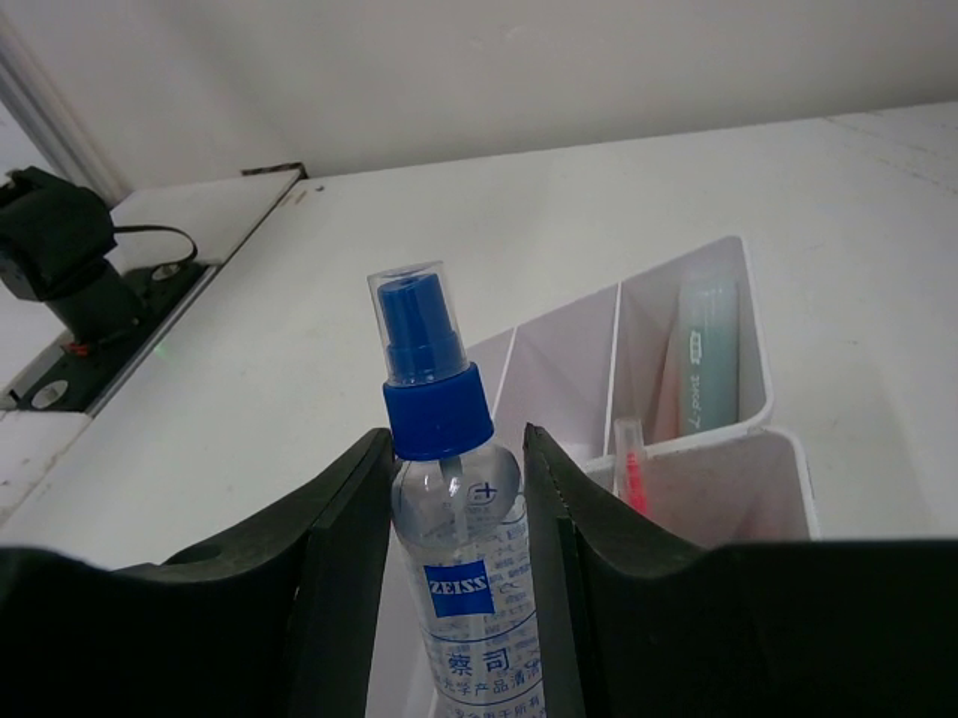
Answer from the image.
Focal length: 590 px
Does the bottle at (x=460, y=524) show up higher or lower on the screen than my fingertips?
lower

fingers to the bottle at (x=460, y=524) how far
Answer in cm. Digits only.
2.6

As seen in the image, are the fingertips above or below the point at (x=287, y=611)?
above

